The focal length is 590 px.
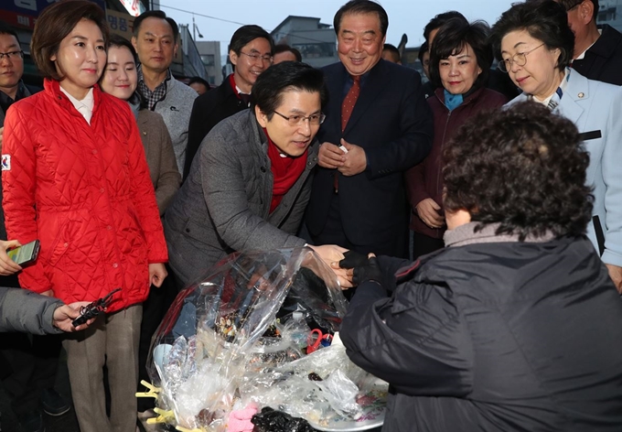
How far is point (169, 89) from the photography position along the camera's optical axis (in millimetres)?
4258

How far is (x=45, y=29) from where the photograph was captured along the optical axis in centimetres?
256

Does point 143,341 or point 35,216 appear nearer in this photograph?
point 35,216

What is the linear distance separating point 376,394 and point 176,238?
151 centimetres

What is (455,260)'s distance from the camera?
1.42 m

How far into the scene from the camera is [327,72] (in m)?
3.69

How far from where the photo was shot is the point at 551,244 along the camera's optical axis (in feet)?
4.69

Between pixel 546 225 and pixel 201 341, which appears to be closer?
pixel 546 225

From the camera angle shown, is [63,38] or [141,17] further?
[141,17]

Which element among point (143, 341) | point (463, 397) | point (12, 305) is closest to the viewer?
point (463, 397)

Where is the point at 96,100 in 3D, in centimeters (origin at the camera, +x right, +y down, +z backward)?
(-99, -53, -271)

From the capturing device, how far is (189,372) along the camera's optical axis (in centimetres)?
186

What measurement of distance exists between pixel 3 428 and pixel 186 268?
158 cm

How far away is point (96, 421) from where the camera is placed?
9.27 feet

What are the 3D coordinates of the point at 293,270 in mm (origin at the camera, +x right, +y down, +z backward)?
(-62, 190, -2061)

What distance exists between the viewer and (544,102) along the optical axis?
2721 mm

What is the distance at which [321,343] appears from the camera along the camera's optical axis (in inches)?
80.7

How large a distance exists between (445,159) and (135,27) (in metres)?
3.59

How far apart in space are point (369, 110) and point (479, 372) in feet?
7.64

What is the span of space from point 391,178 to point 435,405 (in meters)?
2.18

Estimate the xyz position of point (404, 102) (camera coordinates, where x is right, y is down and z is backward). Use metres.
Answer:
(0.55, -0.67, -3.45)

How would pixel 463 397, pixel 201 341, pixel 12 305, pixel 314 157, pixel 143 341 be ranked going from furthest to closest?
pixel 143 341 > pixel 314 157 > pixel 12 305 > pixel 201 341 > pixel 463 397

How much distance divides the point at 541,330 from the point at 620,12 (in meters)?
5.40
